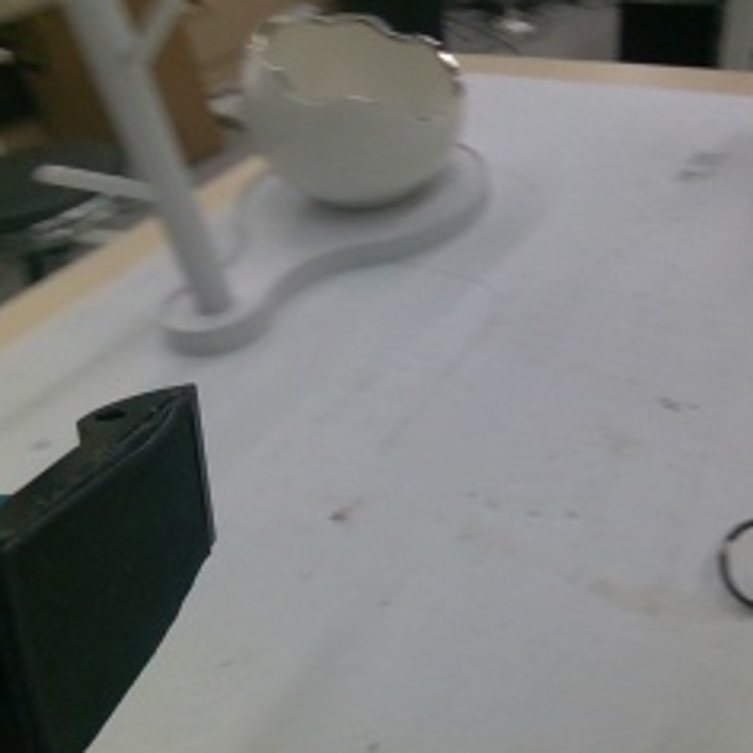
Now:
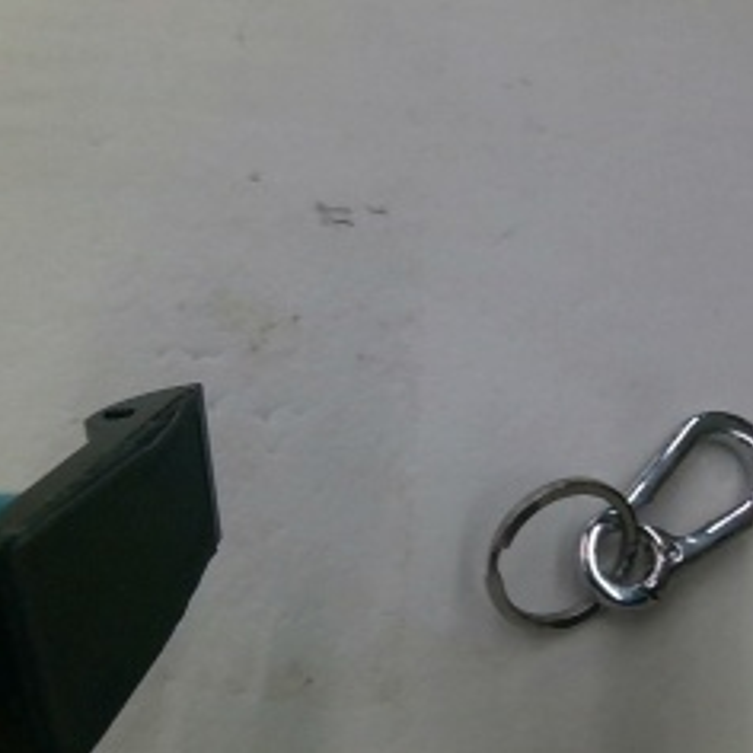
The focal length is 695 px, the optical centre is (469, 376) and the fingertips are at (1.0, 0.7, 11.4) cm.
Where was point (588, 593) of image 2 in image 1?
out of view
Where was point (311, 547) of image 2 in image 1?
[624, 536]
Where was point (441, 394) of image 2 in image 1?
[711, 490]
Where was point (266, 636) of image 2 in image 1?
[591, 565]
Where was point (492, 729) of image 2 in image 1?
[706, 646]
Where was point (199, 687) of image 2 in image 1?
[553, 575]
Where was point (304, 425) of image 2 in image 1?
[635, 486]
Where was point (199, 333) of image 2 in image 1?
[587, 436]
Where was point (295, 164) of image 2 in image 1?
[654, 380]
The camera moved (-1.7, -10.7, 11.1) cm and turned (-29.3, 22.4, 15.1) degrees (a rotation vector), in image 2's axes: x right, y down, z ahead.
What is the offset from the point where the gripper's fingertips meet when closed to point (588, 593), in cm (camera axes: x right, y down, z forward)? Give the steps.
In image 1: out of view, so can't triangulate
Depth by eye ≈ 13.0 cm
Right of the camera = (x - centre x) × depth / focal length = (588 - 469) × 13.0 / 695 = 2.2 cm
Down from the camera = (y - centre y) × depth / focal length = (593 - 376) × 13.0 / 695 = 4.1 cm
Offset = (right, down, depth) - fingertips = (2.2, 4.1, 13.0) - (1.0, 0.7, 11.4) = (1.2, 3.4, 1.6) cm
Between the fingers? no
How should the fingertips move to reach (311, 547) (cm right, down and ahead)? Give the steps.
In image 1: (624, 536)
Lens distortion: small
Corrected for the turn = (624, 536) rotated by (29.3, -22.4, -15.1) degrees = (334, 162)
Disparity in y = 162 - 547 = -385 px
Pixels from centre = 162 - 376 = -214 px
Depth = (focal length × move down - pixels from centre × move ahead) / disparity = (695 × (-10.7) - (-214) × 11.1) / (-385) = (-7436.5 - (-2375.4)) / (-385) = -5061.1 / (-385) = 13.1 cm
Right of the camera = (x - centre x) × depth / focal length = (311 - 469) × 13.1 / 695 = -3.0 cm
Down from the camera = (y - centre y) × depth / focal length = (547 - 376) × 13.1 / 695 = 3.2 cm
Offset = (right, down, depth) - fingertips = (-3.0, 3.2, 13.1) - (1.0, 0.7, 11.4) = (-4.0, 2.5, 1.7) cm
Between the fingers? no
